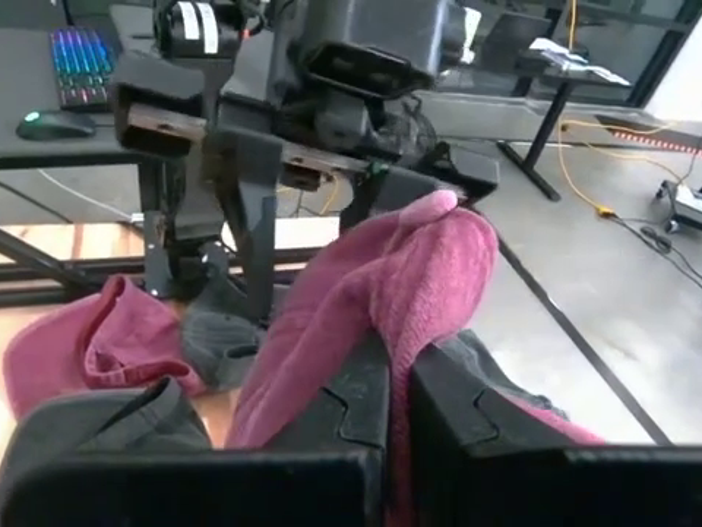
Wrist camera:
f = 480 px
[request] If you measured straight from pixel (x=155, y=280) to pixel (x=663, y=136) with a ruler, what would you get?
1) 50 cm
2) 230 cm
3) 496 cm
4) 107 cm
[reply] 3
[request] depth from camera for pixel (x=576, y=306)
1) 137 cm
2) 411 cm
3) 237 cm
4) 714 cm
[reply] 3
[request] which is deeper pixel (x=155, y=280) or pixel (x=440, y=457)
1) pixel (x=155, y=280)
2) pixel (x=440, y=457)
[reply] 1
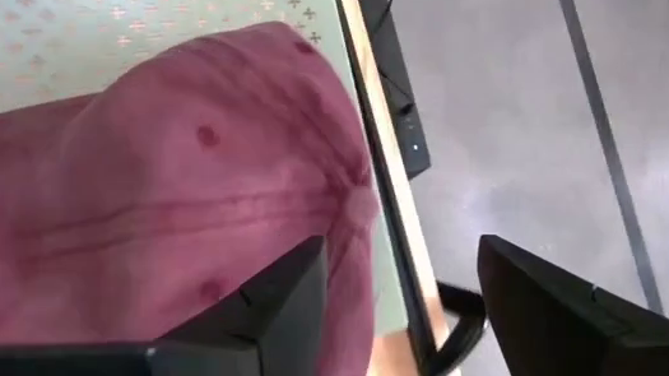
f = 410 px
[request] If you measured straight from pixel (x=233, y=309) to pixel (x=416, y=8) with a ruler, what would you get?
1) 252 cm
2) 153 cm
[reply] 2
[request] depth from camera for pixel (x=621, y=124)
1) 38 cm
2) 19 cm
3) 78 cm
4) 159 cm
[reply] 4
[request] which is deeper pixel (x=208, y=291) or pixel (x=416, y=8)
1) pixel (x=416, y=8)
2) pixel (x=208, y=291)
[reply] 1
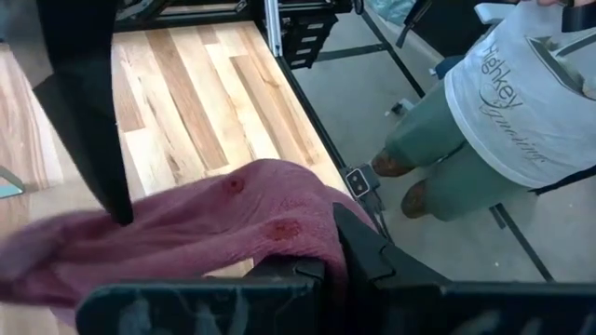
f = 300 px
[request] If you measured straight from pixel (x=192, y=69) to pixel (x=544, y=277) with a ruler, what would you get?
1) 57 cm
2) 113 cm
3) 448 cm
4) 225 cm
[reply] 4
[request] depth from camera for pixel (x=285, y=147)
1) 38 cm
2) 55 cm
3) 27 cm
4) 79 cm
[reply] 2
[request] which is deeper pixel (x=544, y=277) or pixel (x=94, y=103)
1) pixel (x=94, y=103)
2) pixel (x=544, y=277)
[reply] 2
